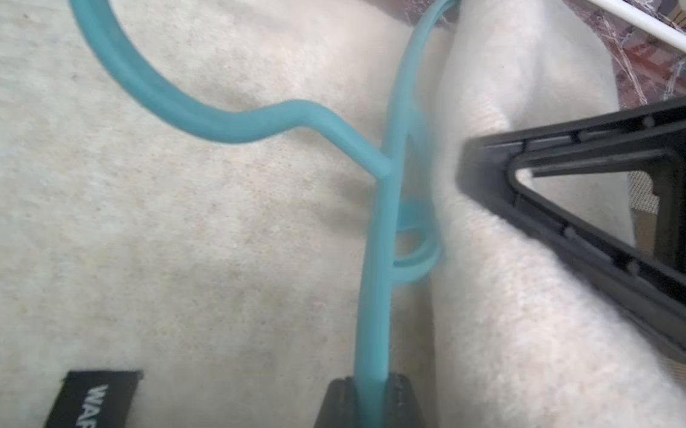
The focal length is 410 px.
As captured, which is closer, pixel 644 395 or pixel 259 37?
pixel 644 395

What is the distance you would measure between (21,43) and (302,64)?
10.3cm

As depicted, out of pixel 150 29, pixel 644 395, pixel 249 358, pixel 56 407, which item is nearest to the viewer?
pixel 644 395

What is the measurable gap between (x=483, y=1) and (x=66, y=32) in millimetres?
166

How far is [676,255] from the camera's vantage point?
0.106 m

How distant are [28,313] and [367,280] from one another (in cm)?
9.6

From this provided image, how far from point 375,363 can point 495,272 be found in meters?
0.039

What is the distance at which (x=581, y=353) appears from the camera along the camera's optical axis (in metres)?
0.096

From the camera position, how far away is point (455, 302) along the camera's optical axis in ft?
0.380

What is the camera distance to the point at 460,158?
12.7cm

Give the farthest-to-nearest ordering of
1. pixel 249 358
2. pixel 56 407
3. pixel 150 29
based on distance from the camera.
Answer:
pixel 150 29
pixel 249 358
pixel 56 407

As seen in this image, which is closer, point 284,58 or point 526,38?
point 526,38

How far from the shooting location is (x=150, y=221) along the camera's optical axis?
0.461 feet

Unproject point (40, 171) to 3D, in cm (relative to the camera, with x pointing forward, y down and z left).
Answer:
(13.5, -1.3, 9.6)

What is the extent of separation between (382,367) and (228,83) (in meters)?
0.125

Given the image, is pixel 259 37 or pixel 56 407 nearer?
pixel 56 407

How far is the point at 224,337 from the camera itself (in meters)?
0.137

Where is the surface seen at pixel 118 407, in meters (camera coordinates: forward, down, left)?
(0.120, 0.048, 0.060)

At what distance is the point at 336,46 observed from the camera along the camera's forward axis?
0.195 m

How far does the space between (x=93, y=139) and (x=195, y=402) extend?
88mm

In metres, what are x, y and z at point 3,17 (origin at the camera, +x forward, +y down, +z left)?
(0.146, -0.067, 0.122)

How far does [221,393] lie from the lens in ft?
0.431

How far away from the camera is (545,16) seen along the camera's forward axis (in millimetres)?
164
